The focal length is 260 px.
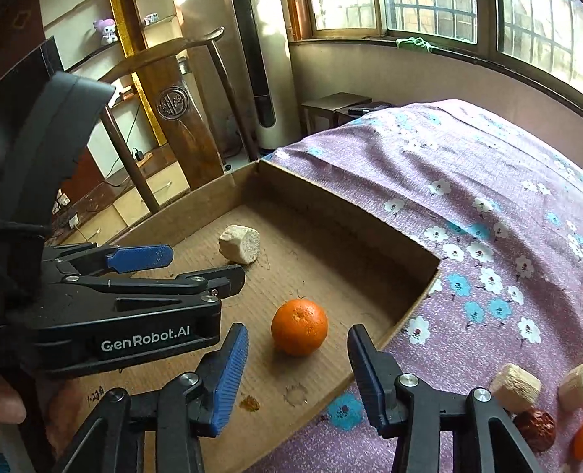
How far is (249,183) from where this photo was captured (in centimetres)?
26.8

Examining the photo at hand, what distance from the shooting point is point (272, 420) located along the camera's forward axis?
0.122 meters

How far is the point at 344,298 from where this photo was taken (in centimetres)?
17.7

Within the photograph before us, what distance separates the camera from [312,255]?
0.209 meters

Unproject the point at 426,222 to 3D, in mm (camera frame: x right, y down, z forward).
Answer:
(127, -15, 219)

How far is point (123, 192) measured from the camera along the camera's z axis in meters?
1.343

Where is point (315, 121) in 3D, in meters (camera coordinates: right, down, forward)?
(0.147, -0.720, 1.494)

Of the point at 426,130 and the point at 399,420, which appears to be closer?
the point at 399,420

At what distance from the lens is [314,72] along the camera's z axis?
1.593 meters

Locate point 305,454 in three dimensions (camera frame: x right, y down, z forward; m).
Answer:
(0.007, 0.124, 0.108)

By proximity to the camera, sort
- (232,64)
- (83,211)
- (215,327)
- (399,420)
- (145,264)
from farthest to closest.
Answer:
(232,64), (83,211), (145,264), (215,327), (399,420)

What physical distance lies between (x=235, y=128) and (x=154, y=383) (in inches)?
81.17

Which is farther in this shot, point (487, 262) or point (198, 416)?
point (487, 262)

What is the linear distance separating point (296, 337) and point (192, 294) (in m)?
0.065

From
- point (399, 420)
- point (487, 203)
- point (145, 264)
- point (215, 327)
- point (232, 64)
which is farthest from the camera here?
point (232, 64)

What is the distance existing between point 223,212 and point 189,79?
179.6 centimetres

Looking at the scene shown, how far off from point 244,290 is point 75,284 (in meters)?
0.129

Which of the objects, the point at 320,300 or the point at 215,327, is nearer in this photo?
the point at 215,327

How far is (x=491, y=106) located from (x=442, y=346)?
1.248 m

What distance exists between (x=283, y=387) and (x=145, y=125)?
2.032 m

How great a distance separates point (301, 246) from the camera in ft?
0.712

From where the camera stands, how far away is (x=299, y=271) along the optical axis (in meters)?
0.198

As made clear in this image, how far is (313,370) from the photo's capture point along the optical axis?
0.143 m
